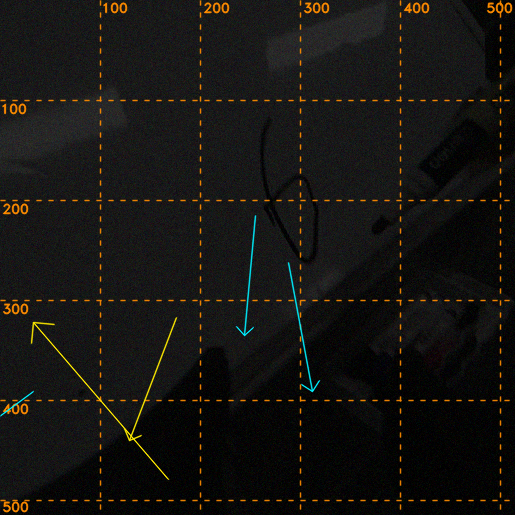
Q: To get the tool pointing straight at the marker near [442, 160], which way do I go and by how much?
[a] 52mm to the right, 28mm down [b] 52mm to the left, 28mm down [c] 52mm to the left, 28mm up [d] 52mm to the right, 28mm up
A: d
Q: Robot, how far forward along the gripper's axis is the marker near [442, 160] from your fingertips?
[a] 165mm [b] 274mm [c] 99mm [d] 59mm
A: c
